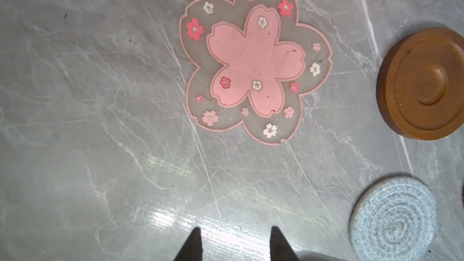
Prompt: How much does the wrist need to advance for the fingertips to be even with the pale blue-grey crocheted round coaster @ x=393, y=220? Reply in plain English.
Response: The approach-axis offset between the TCP and the pale blue-grey crocheted round coaster @ x=393, y=220 is 8.4cm.

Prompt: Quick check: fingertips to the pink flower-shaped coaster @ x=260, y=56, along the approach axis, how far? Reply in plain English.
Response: Measured along the approach axis, the fingertips are short of the pink flower-shaped coaster @ x=260, y=56 by 13.6cm.

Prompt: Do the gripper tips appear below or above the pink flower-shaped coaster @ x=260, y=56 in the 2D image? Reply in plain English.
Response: The gripper tips appear below the pink flower-shaped coaster @ x=260, y=56 in the 2D image.

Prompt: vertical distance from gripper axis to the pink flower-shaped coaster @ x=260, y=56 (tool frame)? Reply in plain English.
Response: Aligning the fingers with the pink flower-shaped coaster @ x=260, y=56, as seen in the wrist camera, takes a vertical move of 6.7cm up.

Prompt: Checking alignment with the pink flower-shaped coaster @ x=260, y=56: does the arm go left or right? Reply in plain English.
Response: To reach the pink flower-shaped coaster @ x=260, y=56, the hand has to go right.

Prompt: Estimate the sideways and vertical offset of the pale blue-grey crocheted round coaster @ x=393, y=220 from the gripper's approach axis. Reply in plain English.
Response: To line the gripper up with the pale blue-grey crocheted round coaster @ x=393, y=220 in its own frame, it should move 18.2cm to the right and 9.3cm down.

